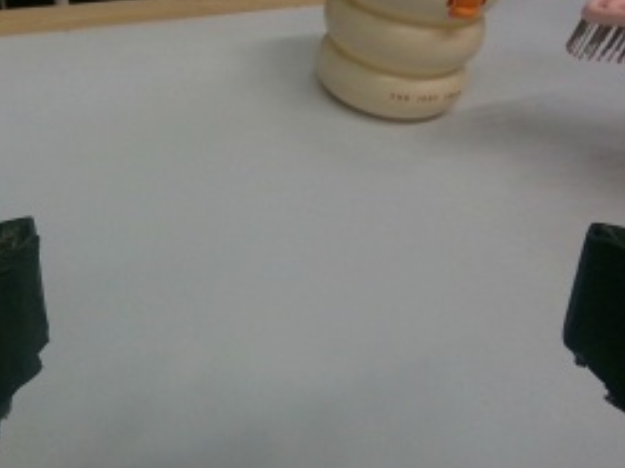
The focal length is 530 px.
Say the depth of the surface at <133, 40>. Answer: 38.5 centimetres
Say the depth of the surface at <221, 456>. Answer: 18.1 centimetres
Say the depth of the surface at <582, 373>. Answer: 23.4 centimetres
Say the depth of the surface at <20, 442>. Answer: 17.0 centimetres
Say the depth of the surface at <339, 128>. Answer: 33.9 centimetres
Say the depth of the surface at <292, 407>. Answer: 19.8 centimetres
